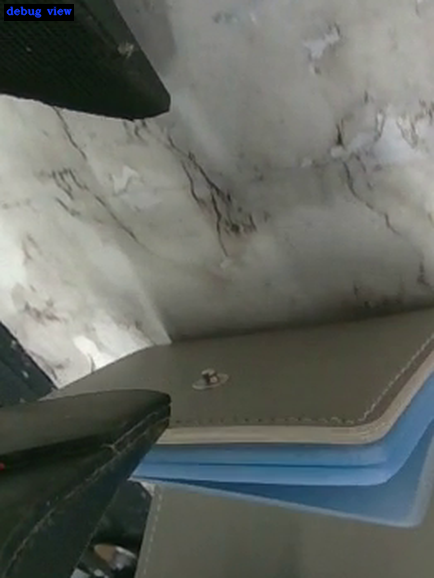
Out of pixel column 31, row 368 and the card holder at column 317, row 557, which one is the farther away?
Of pixel column 31, row 368 and the card holder at column 317, row 557, the camera is farther from pixel column 31, row 368.

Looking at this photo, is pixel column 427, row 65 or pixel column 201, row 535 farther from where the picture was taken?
Between pixel column 427, row 65 and pixel column 201, row 535, the object deeper in the scene is pixel column 201, row 535.

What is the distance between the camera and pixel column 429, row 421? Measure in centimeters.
From where the picture was taken, pixel column 429, row 421 is about 15.5 centimetres away.

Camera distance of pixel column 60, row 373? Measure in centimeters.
Pixel column 60, row 373 appears at a camera distance of 28.0 centimetres.

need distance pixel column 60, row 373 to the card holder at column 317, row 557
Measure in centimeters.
Measured point to point, pixel column 60, row 373 and the card holder at column 317, row 557 are 13.9 centimetres apart.

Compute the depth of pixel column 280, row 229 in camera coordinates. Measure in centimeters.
Pixel column 280, row 229 has a depth from the camera of 18.0 centimetres.

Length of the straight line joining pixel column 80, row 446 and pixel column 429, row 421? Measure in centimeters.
In the real scene, pixel column 80, row 446 and pixel column 429, row 421 are separated by 8.2 centimetres, point to point.

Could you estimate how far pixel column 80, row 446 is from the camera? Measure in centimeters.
Pixel column 80, row 446 lies at roughly 10.7 centimetres from the camera.

